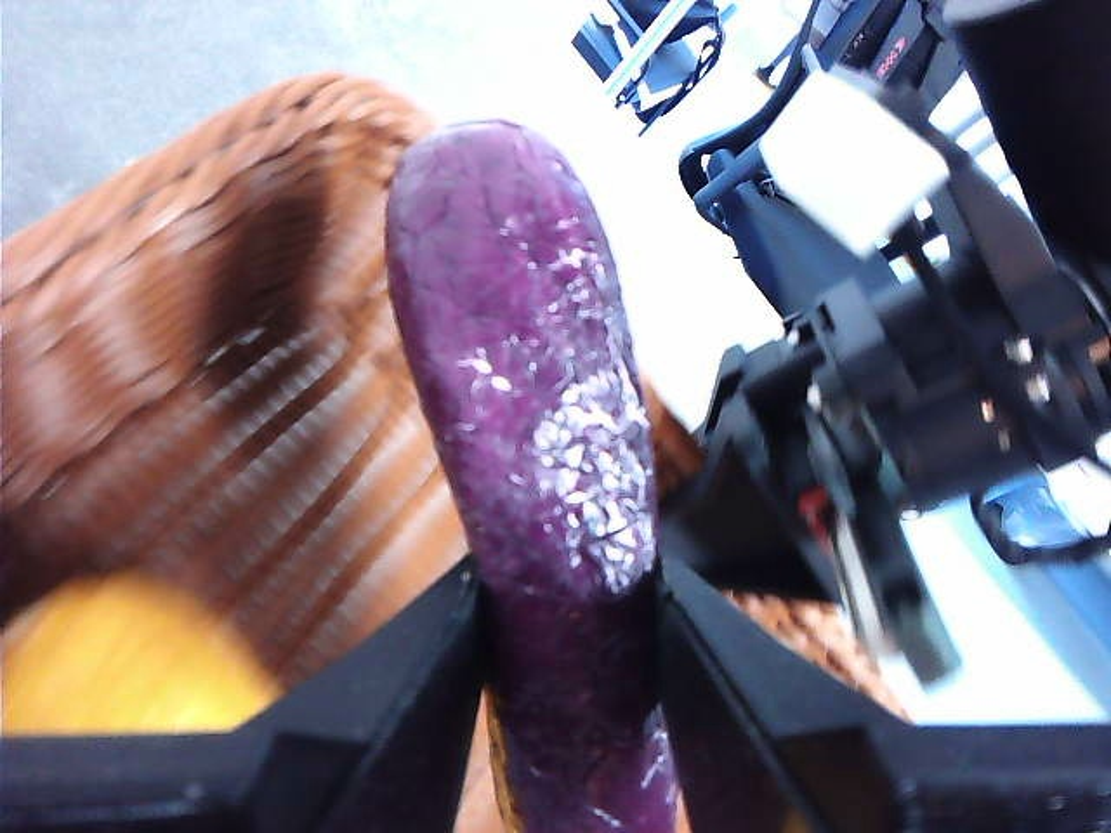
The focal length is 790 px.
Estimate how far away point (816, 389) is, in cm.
22.0
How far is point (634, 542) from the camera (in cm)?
10.4
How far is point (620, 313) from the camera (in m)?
0.103
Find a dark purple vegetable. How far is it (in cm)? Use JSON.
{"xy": [537, 519], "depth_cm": 10.0}
